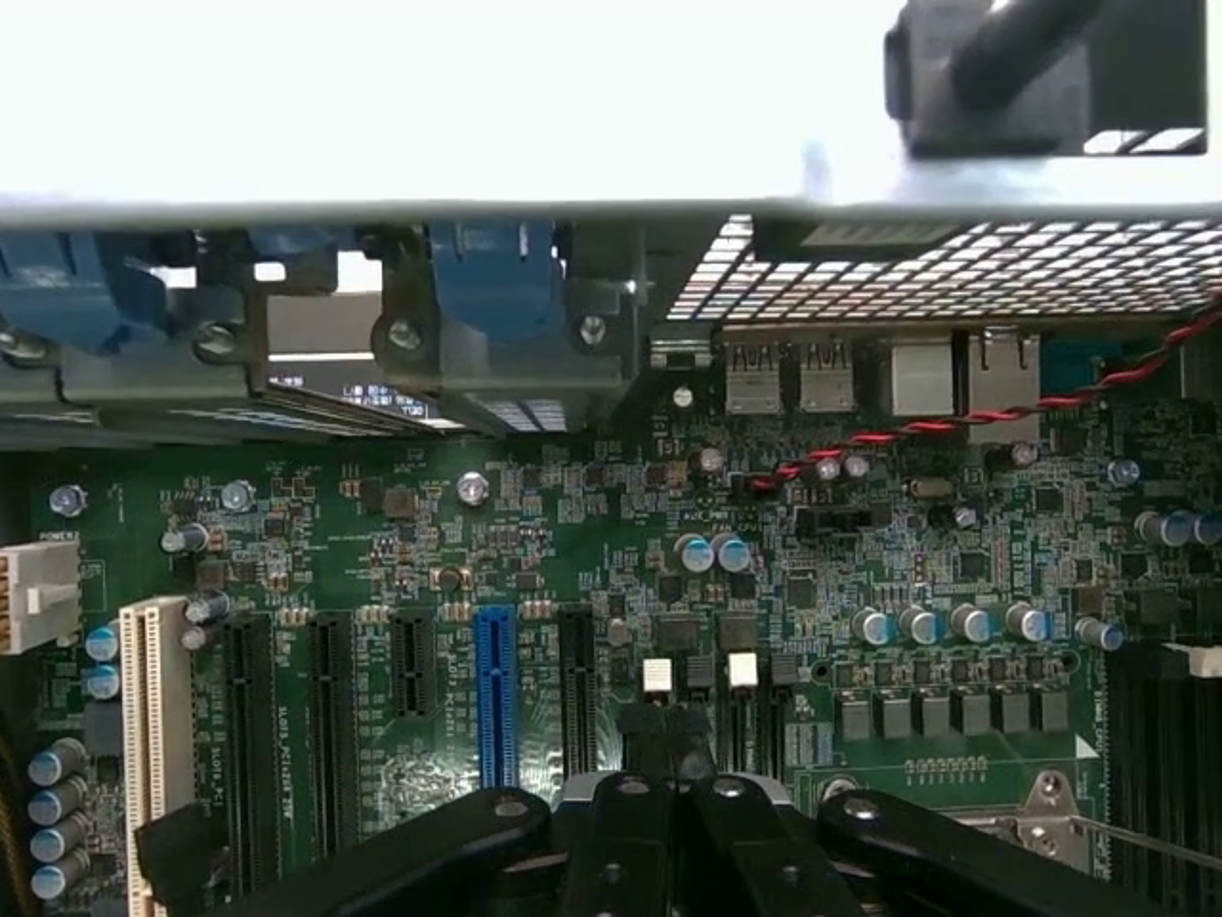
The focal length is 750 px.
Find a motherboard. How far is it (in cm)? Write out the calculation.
Position in the image: (371, 631)
Endpoints: (42, 687), (1165, 606)
Apparent size = √((1165 − 42)² + (687 − 606)²) = 1126 px
Real size ≈ 28.8 cm
Distance from the camera = focal length × real size / apparent size = 750 × 28.8 / 1126 = 19.2 cm
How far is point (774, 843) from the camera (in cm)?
8.8
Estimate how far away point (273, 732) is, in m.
0.189
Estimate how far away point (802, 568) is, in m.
0.195
